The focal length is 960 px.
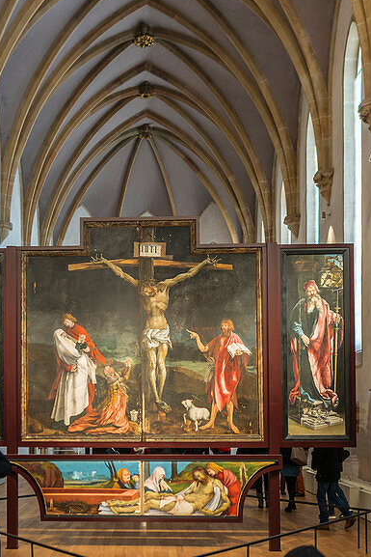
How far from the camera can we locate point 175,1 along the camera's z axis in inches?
934

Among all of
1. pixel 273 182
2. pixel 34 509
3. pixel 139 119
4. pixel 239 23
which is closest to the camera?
pixel 34 509

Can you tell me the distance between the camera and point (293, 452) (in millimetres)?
19061

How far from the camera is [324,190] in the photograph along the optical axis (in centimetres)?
1893

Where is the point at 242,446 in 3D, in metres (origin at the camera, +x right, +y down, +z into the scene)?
(0.65, 1.94, 11.31)

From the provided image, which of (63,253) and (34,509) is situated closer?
(63,253)

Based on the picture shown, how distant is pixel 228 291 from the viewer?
37.4 ft

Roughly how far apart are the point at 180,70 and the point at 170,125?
4570 millimetres

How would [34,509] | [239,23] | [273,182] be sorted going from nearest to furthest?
1. [34,509]
2. [239,23]
3. [273,182]

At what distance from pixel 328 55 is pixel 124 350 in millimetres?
9850

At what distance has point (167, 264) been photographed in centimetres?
1142

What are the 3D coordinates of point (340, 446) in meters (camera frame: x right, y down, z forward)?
(1.80, 1.95, 11.44)

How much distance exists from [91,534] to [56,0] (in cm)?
1317

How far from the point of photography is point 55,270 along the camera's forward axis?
11385 mm

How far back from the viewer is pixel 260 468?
1089 cm

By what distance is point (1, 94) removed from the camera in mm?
23282

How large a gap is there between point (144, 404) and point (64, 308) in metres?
1.47

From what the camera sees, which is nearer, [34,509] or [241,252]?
[241,252]

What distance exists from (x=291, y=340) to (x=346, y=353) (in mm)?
653

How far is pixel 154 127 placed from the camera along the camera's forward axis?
33085 millimetres

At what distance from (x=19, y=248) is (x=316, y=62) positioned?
9731 millimetres

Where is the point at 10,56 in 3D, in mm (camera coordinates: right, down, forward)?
(-4073, -5152, 22072)

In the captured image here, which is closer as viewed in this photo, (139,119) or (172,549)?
(172,549)
